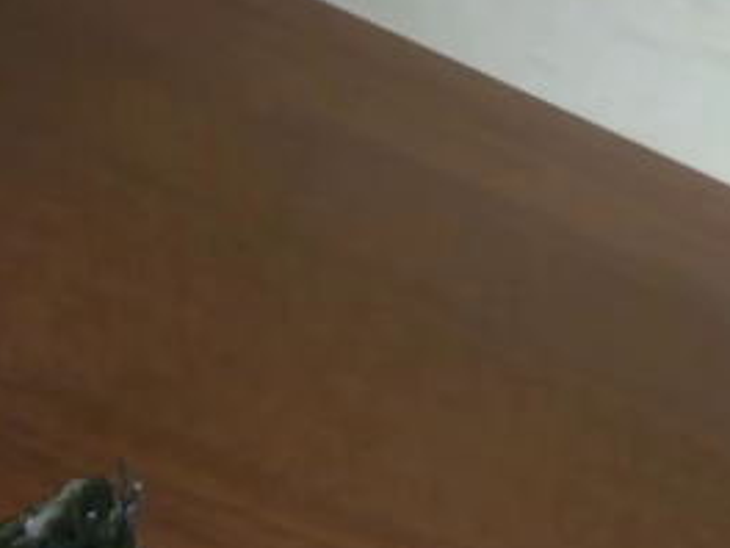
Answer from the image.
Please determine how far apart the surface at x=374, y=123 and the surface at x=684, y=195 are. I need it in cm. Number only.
21.2
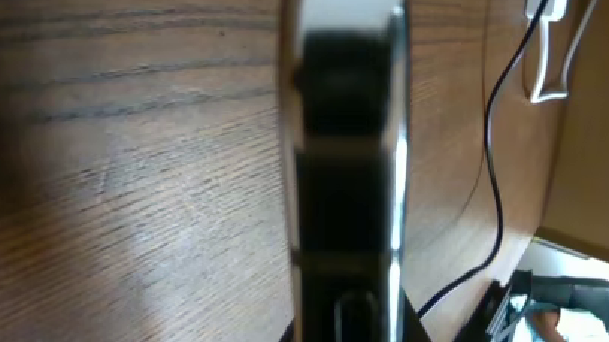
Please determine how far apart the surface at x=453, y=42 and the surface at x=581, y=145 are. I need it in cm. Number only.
63.1
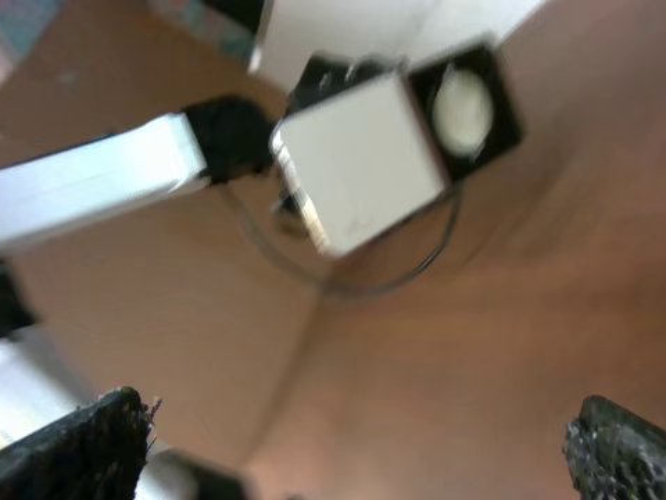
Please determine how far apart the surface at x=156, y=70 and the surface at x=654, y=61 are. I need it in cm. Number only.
95.8
